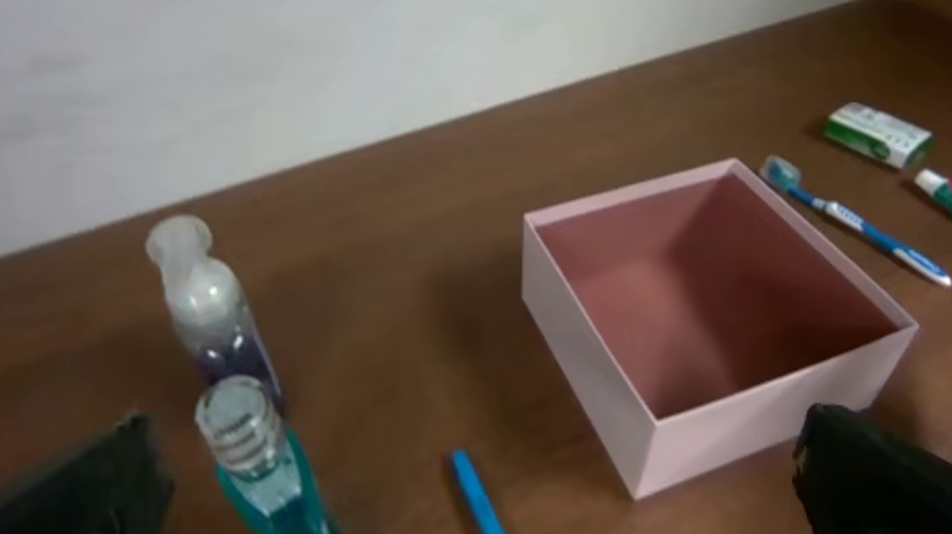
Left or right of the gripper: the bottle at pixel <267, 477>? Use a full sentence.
To center on the bottle at pixel <267, 477>, the arm must translate left.
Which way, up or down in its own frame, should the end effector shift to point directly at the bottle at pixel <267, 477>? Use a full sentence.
To aim directly at the bottle at pixel <267, 477>, the end effector must shift, in its own frame, down.
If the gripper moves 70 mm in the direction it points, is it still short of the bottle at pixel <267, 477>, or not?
Yep
